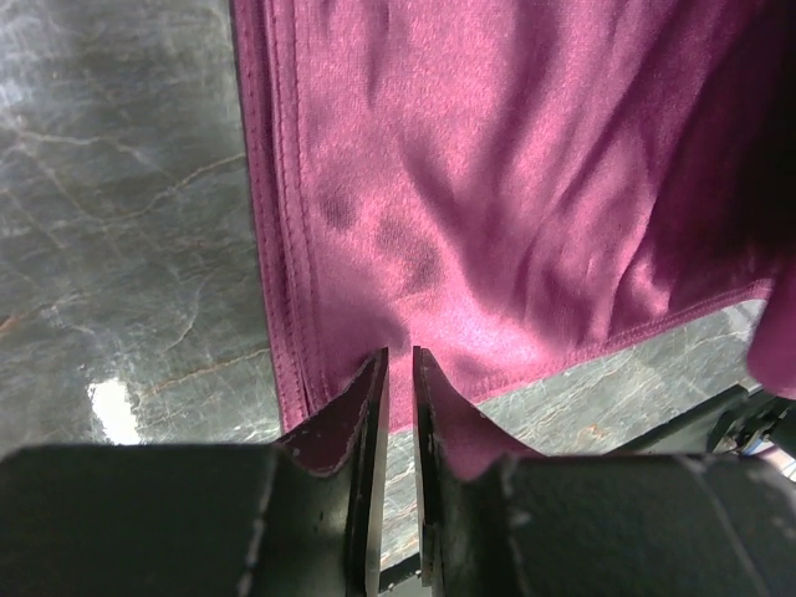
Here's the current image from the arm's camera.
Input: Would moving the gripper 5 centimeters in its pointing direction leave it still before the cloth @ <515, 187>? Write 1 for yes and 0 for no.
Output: 0
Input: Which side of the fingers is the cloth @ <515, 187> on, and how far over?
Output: Roughly 3.4 centimeters right for the cloth @ <515, 187>.
